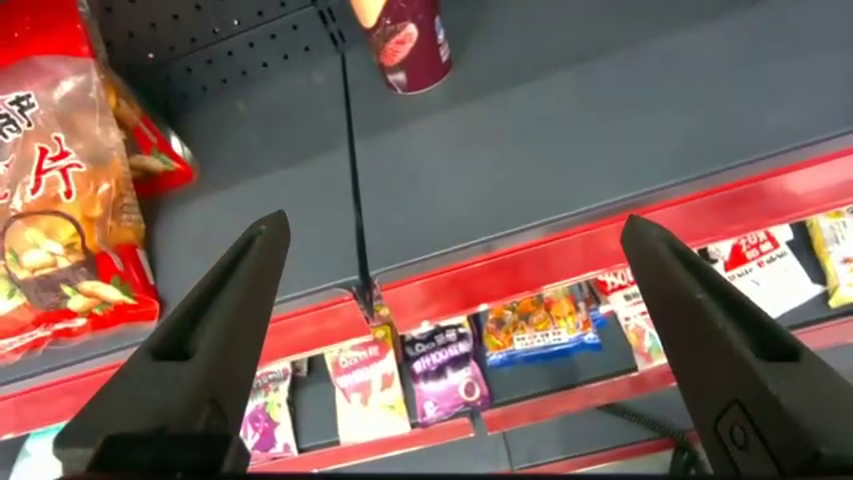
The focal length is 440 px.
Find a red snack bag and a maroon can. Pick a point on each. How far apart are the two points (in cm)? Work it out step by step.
Red snack bag: pixel (75, 278), depth ≈ 31.2 cm
Maroon can: pixel (401, 22), depth ≈ 32.9 cm
Gap in the image plane ≈ 30.0 cm
Depth gap = 32.9 - 31.2 = 1.7 cm
Distance = sqrt(gap in the image plane^2 + depth gap^2) = sqrt(30.0^2 + 1.7^2) = 30.0 cm
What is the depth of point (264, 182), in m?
0.38
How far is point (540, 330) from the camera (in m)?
0.62
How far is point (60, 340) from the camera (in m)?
0.34
